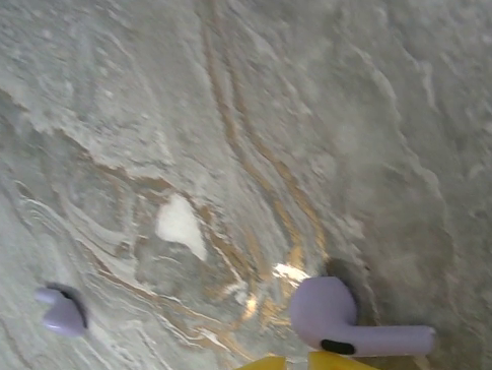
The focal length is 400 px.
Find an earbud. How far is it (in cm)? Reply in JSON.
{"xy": [322, 305], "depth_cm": 9.1}
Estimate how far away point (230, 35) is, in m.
0.095
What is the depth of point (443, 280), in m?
0.083
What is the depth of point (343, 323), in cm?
9.0
